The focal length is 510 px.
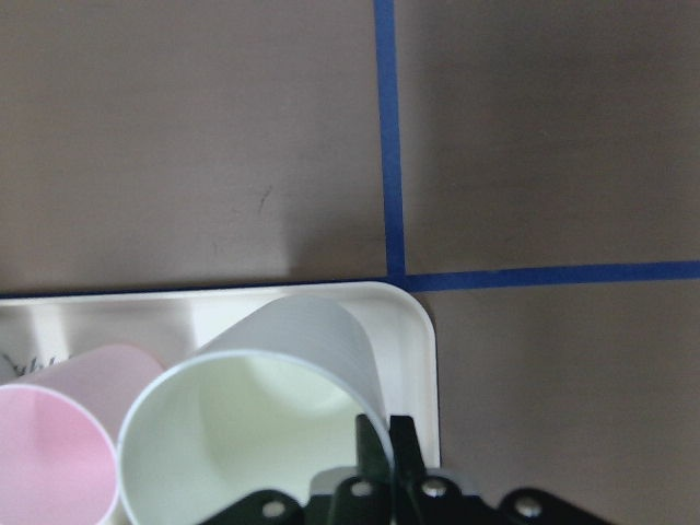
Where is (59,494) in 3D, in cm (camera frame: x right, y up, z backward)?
(-14.3, -11.3, -24.7)

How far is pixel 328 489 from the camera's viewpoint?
12.2 cm

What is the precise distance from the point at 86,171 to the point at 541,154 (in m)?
0.242

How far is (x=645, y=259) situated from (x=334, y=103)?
0.606ft

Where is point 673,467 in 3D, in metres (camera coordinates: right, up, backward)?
(0.185, -0.117, -0.292)

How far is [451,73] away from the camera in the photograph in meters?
0.257

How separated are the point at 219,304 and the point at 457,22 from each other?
19.4 cm

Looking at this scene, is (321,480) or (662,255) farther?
(662,255)

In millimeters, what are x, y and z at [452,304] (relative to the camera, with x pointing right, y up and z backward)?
(55, -22, -280)

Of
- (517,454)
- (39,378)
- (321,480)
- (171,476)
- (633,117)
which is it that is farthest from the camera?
(517,454)

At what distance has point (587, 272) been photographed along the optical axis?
27.3 centimetres

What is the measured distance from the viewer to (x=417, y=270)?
278mm

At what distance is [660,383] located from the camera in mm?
283

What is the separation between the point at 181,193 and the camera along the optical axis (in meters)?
0.275

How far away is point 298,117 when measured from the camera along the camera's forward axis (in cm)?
26.5

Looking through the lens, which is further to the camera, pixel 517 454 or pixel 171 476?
pixel 517 454

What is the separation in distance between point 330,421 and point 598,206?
17.7 cm

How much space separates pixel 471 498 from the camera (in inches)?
4.58

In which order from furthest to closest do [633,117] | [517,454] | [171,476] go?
[517,454] → [633,117] → [171,476]

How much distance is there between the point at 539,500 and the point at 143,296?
23.5 centimetres

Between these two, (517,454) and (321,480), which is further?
(517,454)

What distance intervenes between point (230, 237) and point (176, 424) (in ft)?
0.426

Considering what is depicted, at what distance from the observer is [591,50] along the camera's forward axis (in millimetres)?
251
